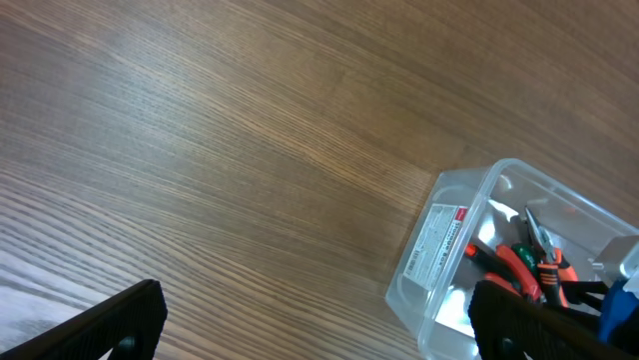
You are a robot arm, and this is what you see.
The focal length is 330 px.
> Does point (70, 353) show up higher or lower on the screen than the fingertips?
Point (70, 353) is lower in the 2D image.
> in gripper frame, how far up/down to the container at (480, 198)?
Go 5.8 cm down.
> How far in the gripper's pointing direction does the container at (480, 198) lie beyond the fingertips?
Around 16.4 cm to go.
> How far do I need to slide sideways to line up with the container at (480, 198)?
Around 13.3 cm right.
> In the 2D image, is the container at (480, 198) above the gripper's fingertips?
Yes.
